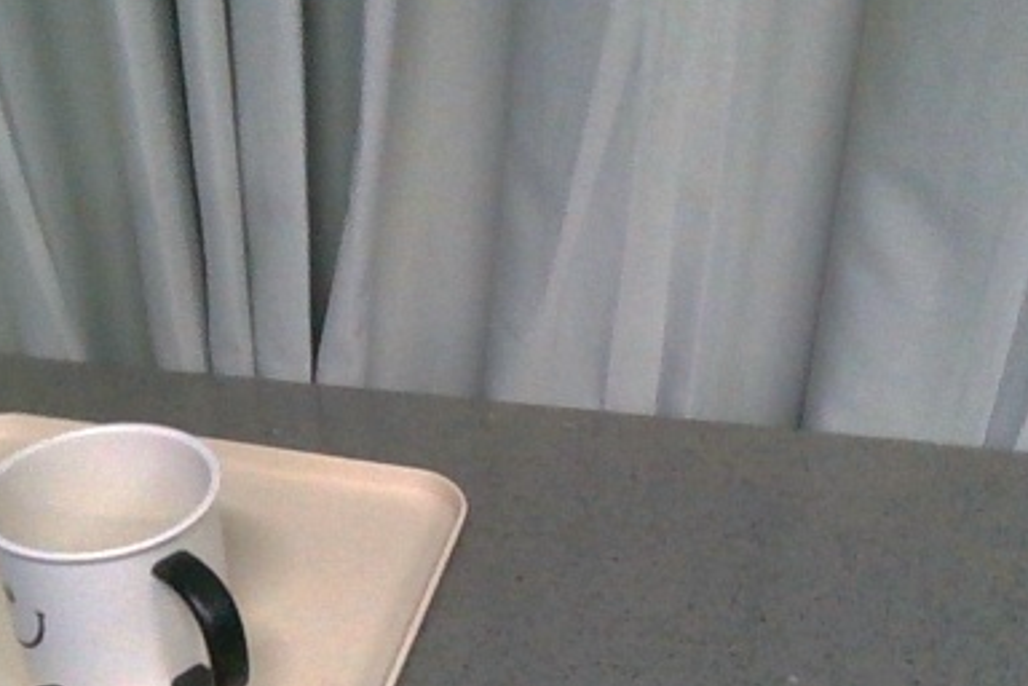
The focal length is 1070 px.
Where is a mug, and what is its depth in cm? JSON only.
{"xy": [97, 518], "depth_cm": 48.4}
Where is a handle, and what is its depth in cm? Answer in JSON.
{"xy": [210, 684], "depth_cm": 43.0}
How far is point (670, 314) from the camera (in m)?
0.63
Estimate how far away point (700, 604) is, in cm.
50.5
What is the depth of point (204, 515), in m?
0.42
